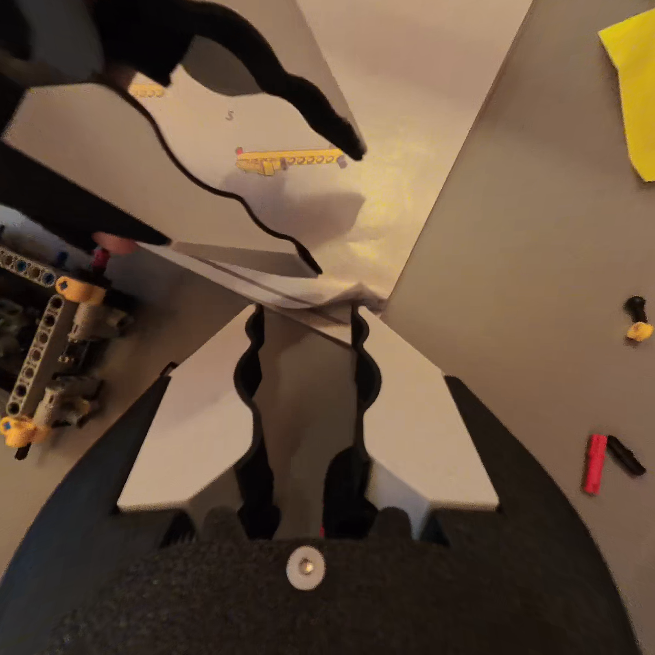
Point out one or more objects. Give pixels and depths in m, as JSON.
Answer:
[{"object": "yellow beam", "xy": [289, 160], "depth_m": 0.173}]

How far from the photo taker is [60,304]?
138mm

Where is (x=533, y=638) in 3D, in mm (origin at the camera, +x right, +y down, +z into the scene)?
(27, 41, 42)

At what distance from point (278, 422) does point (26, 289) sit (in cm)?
15.8

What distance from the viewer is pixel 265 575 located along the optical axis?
4.7cm

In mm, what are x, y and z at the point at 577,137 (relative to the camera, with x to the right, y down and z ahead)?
(113, -85, 159)

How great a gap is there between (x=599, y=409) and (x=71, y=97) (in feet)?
0.675

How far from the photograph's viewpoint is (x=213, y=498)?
2.47 inches

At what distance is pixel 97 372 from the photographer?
0.567 ft

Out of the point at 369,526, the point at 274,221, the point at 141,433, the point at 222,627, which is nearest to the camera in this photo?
the point at 222,627

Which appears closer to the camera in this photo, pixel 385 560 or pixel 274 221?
pixel 385 560

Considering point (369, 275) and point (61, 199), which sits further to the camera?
point (369, 275)

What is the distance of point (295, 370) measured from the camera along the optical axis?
0.525ft

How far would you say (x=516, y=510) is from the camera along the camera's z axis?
0.061m

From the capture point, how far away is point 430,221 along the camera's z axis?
0.530 feet

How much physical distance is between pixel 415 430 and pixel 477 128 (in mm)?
156

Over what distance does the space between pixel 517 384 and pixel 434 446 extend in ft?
0.312

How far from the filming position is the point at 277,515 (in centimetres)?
15.1
